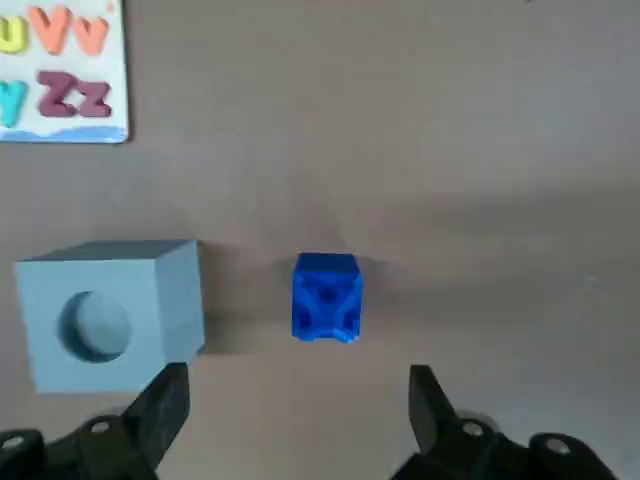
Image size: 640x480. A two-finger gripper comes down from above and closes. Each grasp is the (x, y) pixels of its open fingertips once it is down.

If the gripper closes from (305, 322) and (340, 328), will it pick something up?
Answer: No

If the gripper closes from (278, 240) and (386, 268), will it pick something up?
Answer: No

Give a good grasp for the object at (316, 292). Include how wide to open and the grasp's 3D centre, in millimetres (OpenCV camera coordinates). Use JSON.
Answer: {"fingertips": [[278, 295], [375, 298]], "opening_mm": 66, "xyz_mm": [4, 35, 266]}

